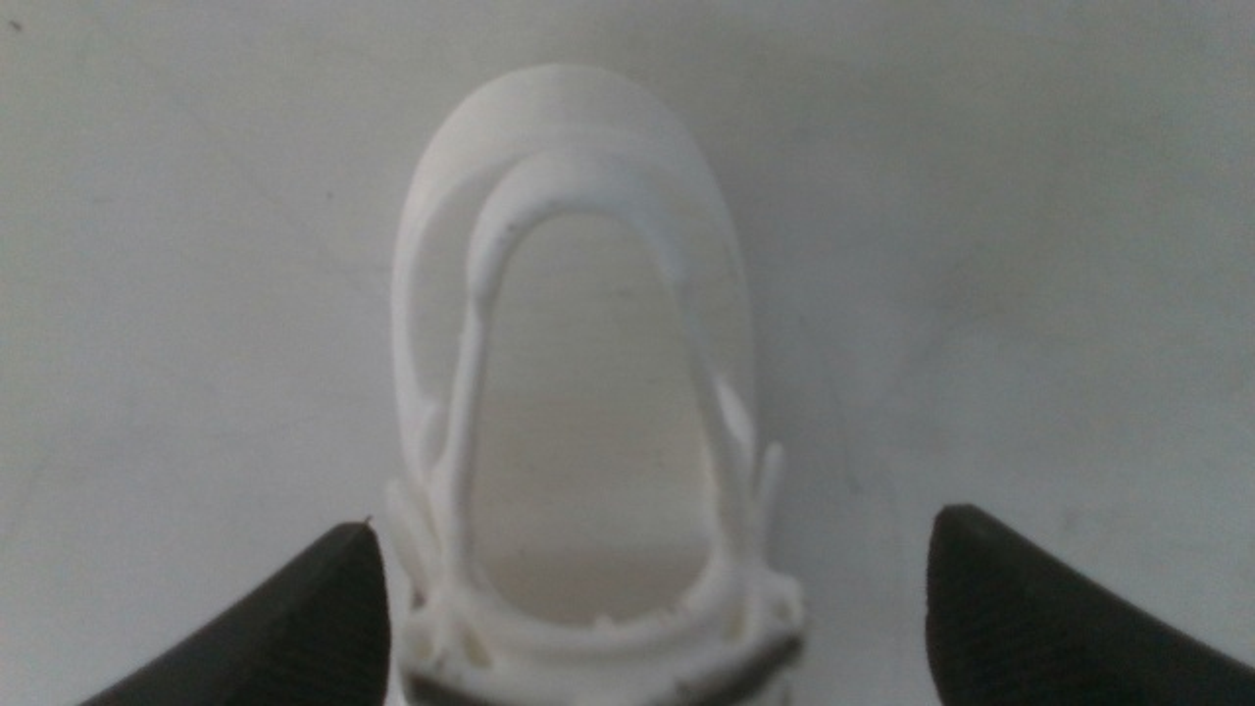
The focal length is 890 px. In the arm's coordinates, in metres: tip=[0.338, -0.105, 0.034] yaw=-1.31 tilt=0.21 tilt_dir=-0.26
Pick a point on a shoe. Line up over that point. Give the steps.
Shoe: pixel (579, 395)
Where the gripper would land: (652, 532)
Gap right in the picture ≈ -0.010 m
Gap up in the picture ≈ 0.021 m
Picture right, in the arm's axes = (cos(yaw), sin(yaw)) = (cos(-1.31), sin(-1.31)) = (0.258, -0.966)
Picture up, in the arm's axes = (-sin(yaw), cos(yaw)) = (0.966, 0.258)
Move = gap right × picture right + gap up × picture up = -0.010 × (0.258, -0.966) + 0.021 × (0.966, 0.258) = (0.018, 0.015) m
Goal = tip + move = (0.338, -0.105) + (0.018, 0.015) = (0.356, -0.090) m
Length of the move = √(0.018² + 0.015²) = 0.023 m
Lined up already (within 0.02 m)? 0.023 ≥ 0.02, so no
